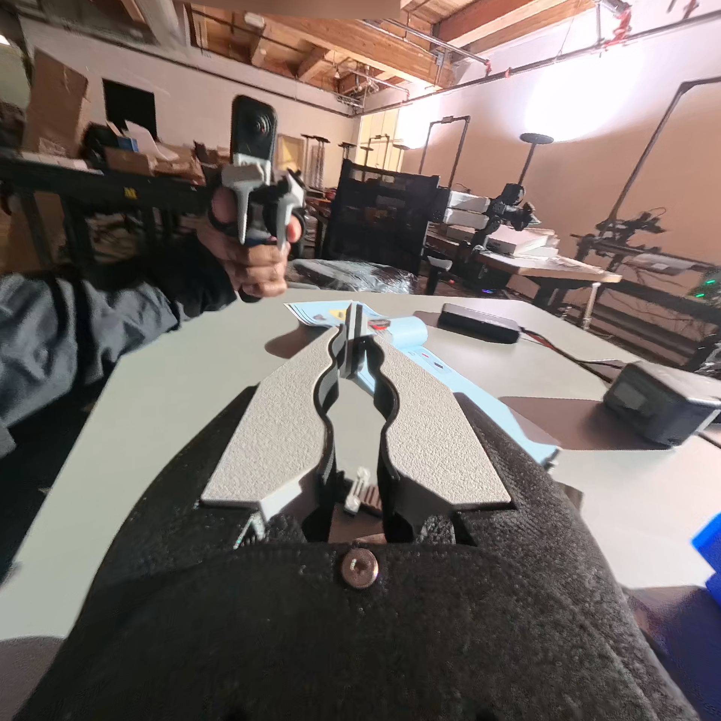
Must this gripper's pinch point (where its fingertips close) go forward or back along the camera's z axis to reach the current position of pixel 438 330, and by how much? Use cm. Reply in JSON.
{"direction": "forward", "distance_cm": 32.9}

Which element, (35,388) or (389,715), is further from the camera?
(35,388)

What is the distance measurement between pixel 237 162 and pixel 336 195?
3.815ft

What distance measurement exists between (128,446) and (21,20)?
781.1 cm

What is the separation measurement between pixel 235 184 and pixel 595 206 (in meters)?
4.483

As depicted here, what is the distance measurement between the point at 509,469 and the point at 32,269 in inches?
104.84

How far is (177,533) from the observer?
5.8cm

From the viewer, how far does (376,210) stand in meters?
1.355

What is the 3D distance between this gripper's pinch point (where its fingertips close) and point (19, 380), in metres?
0.274

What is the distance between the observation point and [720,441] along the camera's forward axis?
33.8cm

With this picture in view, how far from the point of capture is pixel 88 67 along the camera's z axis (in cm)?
466.6

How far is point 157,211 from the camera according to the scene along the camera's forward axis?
312.8 cm

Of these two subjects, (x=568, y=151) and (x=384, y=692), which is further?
(x=568, y=151)

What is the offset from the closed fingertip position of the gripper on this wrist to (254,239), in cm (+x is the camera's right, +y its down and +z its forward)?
(-10.6, -10.7, 15.2)

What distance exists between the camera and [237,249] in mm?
307

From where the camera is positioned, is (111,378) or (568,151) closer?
(111,378)

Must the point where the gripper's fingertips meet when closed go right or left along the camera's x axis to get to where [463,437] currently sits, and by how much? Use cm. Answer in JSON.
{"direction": "right", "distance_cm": 2.9}

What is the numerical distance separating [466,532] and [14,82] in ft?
23.206

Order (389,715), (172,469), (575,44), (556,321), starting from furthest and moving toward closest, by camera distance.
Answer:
(575,44)
(556,321)
(172,469)
(389,715)

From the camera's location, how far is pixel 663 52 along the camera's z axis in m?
2.858

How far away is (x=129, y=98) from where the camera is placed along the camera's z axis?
2.909 metres

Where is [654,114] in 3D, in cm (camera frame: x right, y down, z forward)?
(284.9, -238.3, 293.3)

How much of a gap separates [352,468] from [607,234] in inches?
145.17

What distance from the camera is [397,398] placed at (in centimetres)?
9.4

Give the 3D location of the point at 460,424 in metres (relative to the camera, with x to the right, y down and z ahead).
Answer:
(0.028, 0.018, 0.084)

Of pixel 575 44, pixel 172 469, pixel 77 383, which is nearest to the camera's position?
pixel 172 469

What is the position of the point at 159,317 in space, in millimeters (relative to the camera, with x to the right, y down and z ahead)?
(-207, -44, 311)
